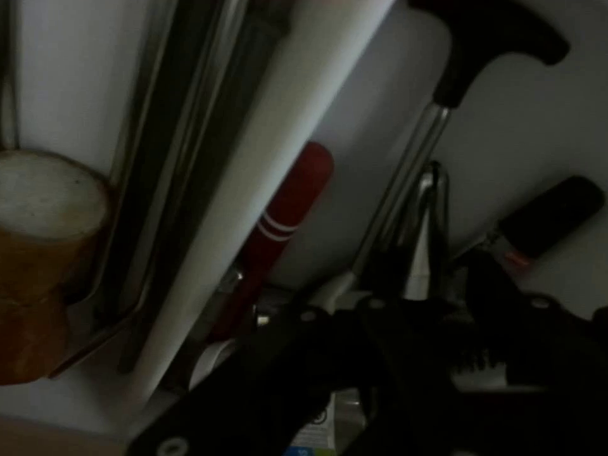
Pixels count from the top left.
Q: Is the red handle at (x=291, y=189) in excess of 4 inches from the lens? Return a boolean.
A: true
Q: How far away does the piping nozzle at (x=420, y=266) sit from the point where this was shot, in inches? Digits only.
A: 6.1
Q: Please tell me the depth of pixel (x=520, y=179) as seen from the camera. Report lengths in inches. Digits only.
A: 6.0
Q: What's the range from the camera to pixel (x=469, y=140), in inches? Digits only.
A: 5.7
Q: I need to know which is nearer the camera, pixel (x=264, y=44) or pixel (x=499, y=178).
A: pixel (x=264, y=44)
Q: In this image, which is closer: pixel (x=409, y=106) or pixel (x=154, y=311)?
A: pixel (x=409, y=106)
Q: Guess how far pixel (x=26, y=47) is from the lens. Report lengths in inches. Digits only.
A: 5.6
